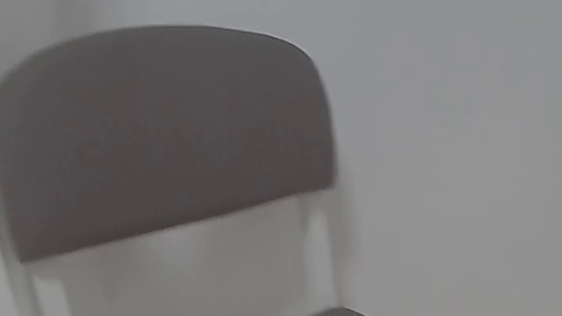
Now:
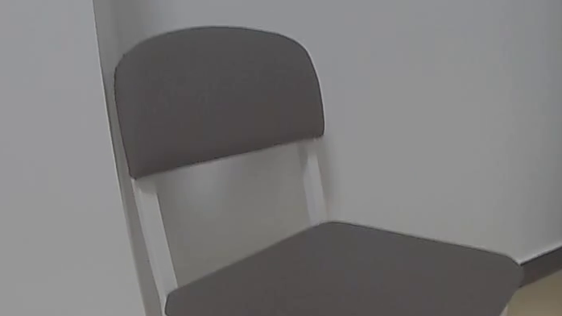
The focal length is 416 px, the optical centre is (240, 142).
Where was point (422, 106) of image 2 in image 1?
[480, 136]
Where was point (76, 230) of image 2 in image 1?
out of view
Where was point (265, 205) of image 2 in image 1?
[257, 265]
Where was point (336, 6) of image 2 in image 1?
out of view
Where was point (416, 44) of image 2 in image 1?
[476, 52]
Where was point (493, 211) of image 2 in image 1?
[561, 272]
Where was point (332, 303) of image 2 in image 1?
out of view
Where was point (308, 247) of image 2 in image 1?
out of view
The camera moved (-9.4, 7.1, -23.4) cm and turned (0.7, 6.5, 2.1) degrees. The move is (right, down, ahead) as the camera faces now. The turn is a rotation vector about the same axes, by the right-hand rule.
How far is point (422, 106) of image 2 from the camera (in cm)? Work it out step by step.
Match in image 1: (480, 136)
Lens distortion: too large to triangulate
Depth by eye ≈ 94.3 cm
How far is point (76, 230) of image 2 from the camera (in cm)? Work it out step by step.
Match in image 1: out of view, so can't triangulate
Depth by eye ≈ 55.3 cm
